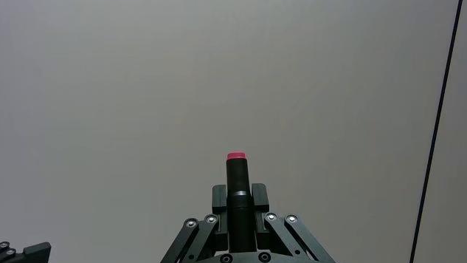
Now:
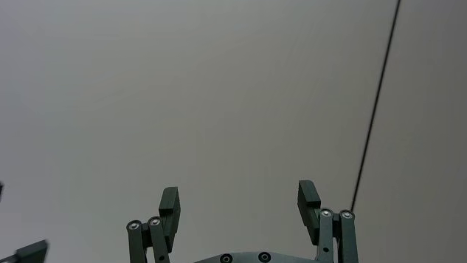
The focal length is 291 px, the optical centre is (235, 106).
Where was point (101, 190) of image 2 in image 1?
[140, 236]
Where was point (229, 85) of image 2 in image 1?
[264, 133]
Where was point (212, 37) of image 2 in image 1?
[245, 85]
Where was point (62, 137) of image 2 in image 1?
[104, 183]
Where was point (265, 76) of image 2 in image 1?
[301, 123]
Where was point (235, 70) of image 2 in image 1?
[270, 118]
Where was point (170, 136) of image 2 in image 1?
[206, 183]
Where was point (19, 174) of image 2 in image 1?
[67, 219]
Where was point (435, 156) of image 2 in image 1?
out of view
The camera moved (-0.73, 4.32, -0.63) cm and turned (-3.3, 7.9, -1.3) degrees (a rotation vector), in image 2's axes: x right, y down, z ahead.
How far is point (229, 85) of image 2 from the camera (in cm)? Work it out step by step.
Same point in image 1: (264, 133)
Lens distortion: small
Without the rotation = (264, 133) rotated by (3.3, -7.9, 1.3) degrees = (223, 116)
Disparity in y = 116 - 85 = 31 px
Pixels from centre = 116 - 106 = 10 px
Depth = (focal length · move down - pixels from centre · move ahead) / disparity = (291 · 4.32 - 10 · (-0.63)) / 31 = (1257.12 - (-6.3)) / 31 = 1263.42 / 31 = 40.8 cm
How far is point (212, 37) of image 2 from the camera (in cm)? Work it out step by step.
Same point in image 1: (245, 85)
Lens distortion: small
Without the rotation = (245, 85) rotated by (3.3, -7.9, 1.3) degrees = (205, 68)
Disparity in y = 68 - 37 = 31 px
Pixels from centre = 68 - 106 = -38 px
Depth = (focal length · move down - pixels from centre · move ahead) / disparity = (291 · 4.32 - (-38) · (-0.63)) / 31 = (1257.12 - 23.94) / 31 = 1233.18 / 31 = 39.8 cm
